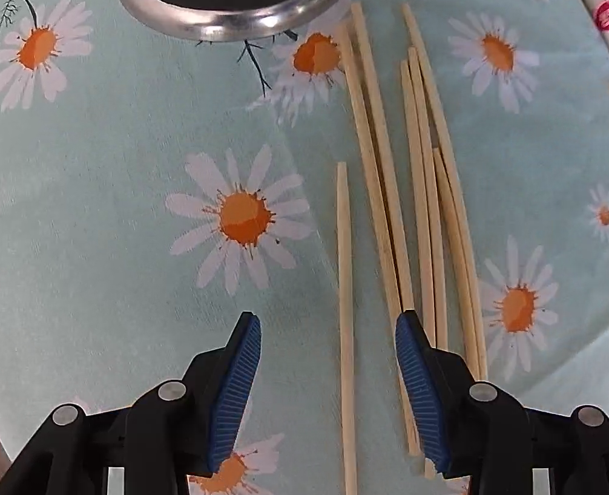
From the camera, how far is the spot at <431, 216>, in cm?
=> Maybe 14.8 cm.
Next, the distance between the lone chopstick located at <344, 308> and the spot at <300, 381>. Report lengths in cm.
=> They're about 3.4 cm apart.
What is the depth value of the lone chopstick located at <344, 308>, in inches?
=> It's 5.6 in away.
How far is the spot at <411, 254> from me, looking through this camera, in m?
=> That's 0.148 m.
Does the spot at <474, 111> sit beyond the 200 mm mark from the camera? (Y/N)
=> N.
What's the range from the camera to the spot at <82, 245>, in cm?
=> About 12.9 cm.
